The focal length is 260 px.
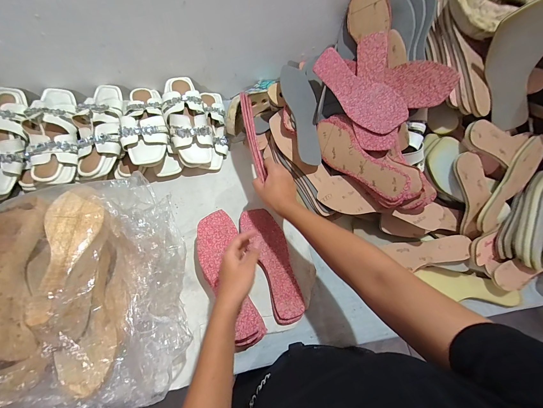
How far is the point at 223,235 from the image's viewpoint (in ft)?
1.72

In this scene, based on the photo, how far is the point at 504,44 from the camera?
426 millimetres

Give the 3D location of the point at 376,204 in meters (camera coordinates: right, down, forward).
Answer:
(0.219, 0.002, 0.531)

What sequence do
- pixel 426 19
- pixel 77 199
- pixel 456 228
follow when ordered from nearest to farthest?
pixel 77 199 → pixel 426 19 → pixel 456 228

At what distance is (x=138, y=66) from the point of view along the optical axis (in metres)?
0.63

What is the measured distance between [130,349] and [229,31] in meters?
0.66

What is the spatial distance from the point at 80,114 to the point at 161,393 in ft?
2.05

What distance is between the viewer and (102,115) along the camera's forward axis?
2.026 feet

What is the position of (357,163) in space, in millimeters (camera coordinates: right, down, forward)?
(180, -85, 533)

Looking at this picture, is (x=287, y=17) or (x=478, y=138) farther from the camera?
(x=287, y=17)

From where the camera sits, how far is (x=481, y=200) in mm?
532

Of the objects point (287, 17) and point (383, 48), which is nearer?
point (383, 48)

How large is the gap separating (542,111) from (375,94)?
32.8 cm

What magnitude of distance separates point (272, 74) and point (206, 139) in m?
0.28

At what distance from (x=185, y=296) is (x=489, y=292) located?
0.66 metres

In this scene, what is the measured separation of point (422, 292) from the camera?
0.29 meters

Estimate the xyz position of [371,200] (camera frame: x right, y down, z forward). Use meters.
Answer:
(0.210, -0.008, 0.533)

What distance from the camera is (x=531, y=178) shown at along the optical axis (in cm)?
58.0

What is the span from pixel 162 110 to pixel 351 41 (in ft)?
1.56

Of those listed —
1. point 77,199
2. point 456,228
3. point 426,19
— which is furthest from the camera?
point 456,228

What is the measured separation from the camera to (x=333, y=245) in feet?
1.31

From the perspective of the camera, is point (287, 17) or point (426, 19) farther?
point (287, 17)

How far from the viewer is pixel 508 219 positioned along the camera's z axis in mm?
555
